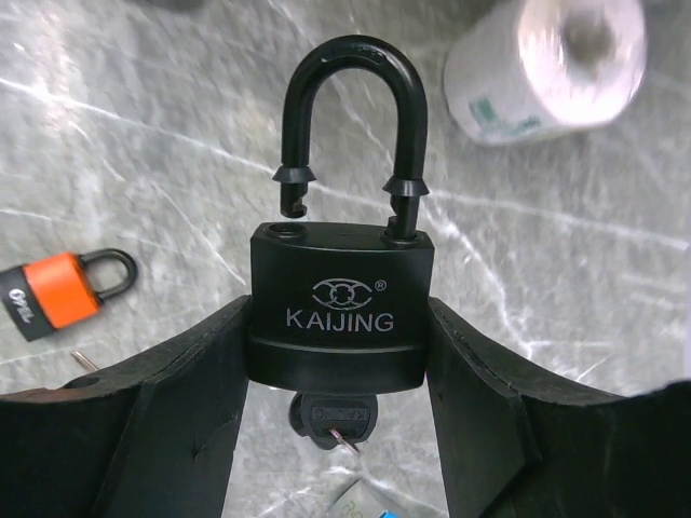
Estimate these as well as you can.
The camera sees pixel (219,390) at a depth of 10.9 cm.
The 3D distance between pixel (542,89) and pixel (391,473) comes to 31.4 cm.
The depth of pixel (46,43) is 26.0 cm.
